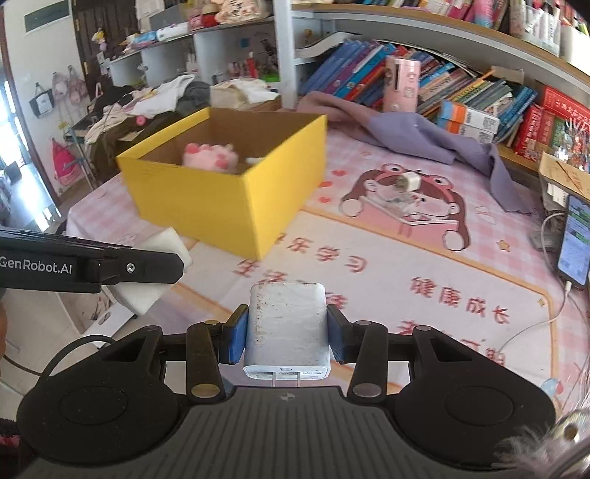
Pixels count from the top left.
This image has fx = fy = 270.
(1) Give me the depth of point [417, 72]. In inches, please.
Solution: Approximately 19 in.
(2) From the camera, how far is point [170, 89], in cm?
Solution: The camera is 74 cm from point [170, 89].
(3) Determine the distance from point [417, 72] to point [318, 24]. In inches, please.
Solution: Best guess: 17 in.
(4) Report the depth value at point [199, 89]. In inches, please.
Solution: About 30 in.
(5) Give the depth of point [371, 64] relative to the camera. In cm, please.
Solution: It's 58 cm away.
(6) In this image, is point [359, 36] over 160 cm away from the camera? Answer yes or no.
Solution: no
